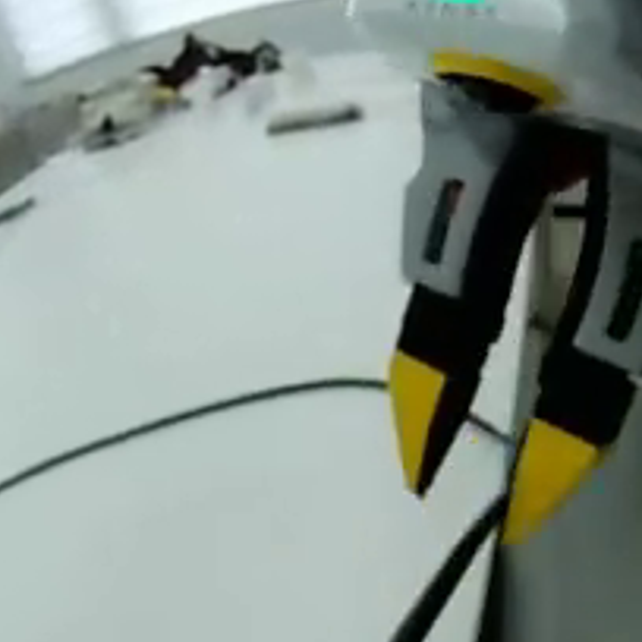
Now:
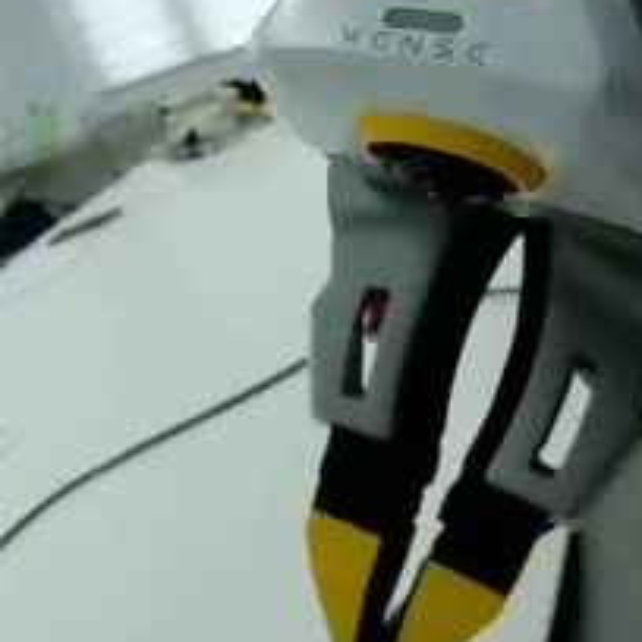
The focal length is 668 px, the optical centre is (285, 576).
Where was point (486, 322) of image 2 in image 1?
hidden
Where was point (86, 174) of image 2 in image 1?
[3, 166]
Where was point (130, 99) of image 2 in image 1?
[49, 88]
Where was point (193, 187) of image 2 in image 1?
[109, 175]
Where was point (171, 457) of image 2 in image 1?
[79, 458]
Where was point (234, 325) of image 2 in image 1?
[145, 316]
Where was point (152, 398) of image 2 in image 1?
[61, 395]
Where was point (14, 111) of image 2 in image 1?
out of view
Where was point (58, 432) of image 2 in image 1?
out of view
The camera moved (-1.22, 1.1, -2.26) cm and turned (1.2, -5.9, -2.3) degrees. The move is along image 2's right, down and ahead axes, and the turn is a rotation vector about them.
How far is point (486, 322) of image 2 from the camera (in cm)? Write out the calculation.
Match in image 1: hidden, so can't triangulate
Depth by eye ≈ 55.0 cm
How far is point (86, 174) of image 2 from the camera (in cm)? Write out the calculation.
Match in image 1: (3, 166)
Lens distortion: too large to triangulate
Depth by eye ≈ 226.1 cm
